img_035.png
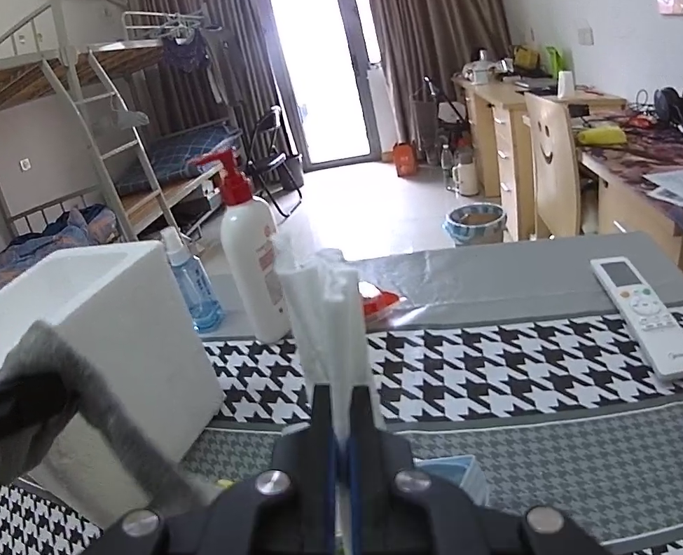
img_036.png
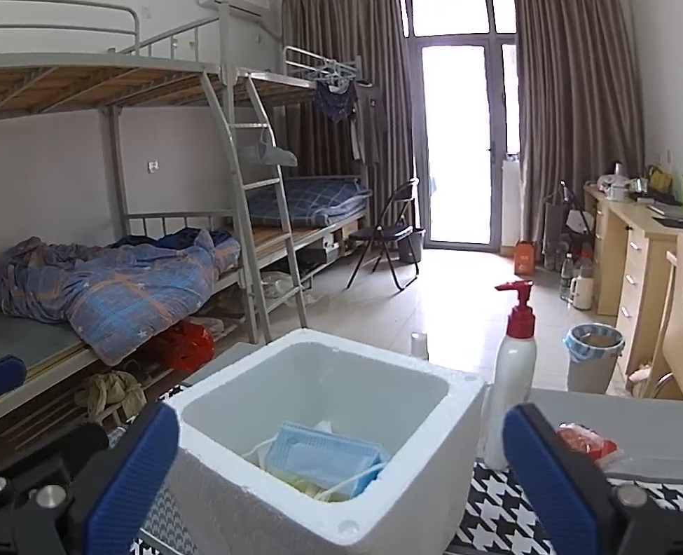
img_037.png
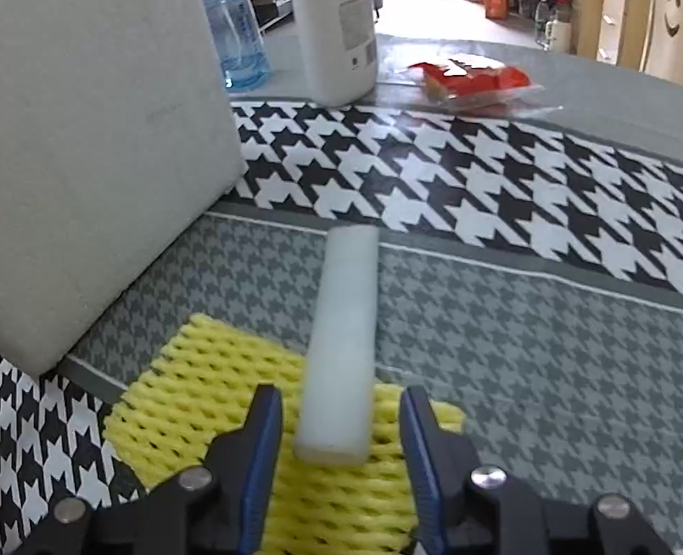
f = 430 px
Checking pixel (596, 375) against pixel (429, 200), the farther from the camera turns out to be pixel (429, 200).
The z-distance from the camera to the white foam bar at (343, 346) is 14.1 cm.
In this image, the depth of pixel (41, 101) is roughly 12.3 cm.
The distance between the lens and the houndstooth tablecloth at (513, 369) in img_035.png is 33.7 cm.
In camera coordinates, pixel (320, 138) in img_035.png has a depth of 400.4 cm.
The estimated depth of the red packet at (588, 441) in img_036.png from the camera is 38.2 cm.
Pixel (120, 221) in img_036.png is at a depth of 255.0 cm.
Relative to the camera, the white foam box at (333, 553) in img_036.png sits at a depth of 17.1 cm.
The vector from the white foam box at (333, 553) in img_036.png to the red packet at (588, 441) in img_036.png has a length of 34.5 cm.
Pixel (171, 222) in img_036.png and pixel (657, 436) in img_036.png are 279.4 cm apart.
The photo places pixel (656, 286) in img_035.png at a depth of 37.9 cm.
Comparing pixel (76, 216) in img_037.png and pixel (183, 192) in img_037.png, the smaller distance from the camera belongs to pixel (76, 216) in img_037.png.
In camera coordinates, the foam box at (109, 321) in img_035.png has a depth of 25.9 cm.
